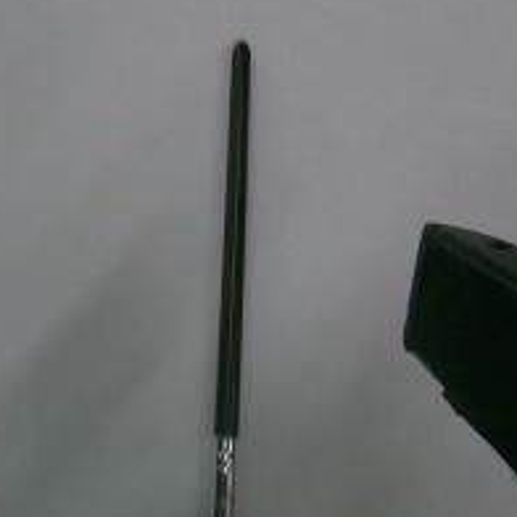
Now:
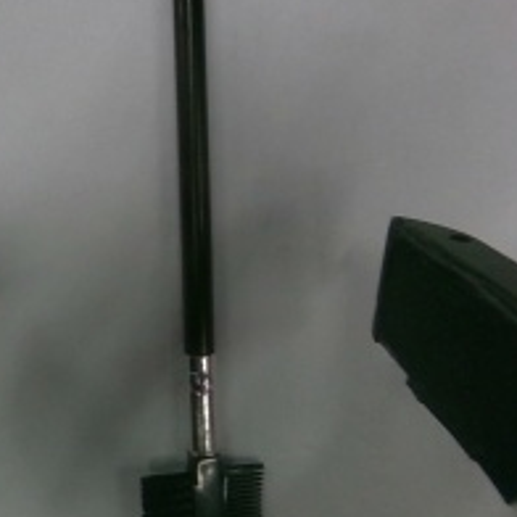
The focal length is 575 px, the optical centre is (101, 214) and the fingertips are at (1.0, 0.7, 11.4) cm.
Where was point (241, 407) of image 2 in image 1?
[261, 490]
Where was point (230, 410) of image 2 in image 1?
[250, 495]
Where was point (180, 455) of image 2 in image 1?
out of view
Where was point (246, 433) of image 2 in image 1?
out of view
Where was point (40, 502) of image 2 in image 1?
out of view
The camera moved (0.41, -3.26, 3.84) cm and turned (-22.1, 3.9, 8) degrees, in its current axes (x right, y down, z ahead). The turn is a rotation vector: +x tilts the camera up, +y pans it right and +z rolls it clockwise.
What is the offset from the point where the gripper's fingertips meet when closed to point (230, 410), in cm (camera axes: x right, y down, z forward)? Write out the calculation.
In image 1: (250, 495)
Lens distortion: small
Without the rotation = (250, 495) rotated by (22.1, -3.9, -8) degrees = (216, 234)
Parallax in y = 234 - 410 = -176 px
Pixels from centre = 234 - 214 = 20 px
Depth = (focal length · move down - pixels from centre · move ahead) / parallax = (575 · (-3.26) - 20 · 3.84) / (-176) = (-1874.5 - 76.8) / (-176) = -1951.3 / (-176) = 11.1 cm
Right of the camera = (x - centre x) · depth / focal length = (230 - 101) · 11.1 / 575 = 2.5 cm
Down from the camera = (y - centre y) · depth / focal length = (410 - 214) · 11.1 / 575 = 3.8 cm
From the fingertips = (right, down, depth) - fingertips = (2.5, 3.8, 11.1) - (1.0, 0.7, 11.4) = (1.5, 3.1, -0.3) cm
Would the fingertips close on that exact spot? no
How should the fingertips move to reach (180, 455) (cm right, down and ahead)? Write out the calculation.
In image 1: out of view, so can't triangulate
Depth ≈ 12.0 cm
Right of the camera = (x - centre x) · depth / focal length = (180 - 101) · 12.0 / 575 = 1.6 cm
Down from the camera = (y - centre y) · depth / focal length = (455 - 214) · 12.0 / 575 = 5.0 cm
From the fingertips = (right, down, depth) - fingertips = (1.6, 5.0, 12.0) - (1.0, 0.7, 11.4) = (0.6, 4.3, 0.6) cm
Would the fingertips close on that exact spot? no
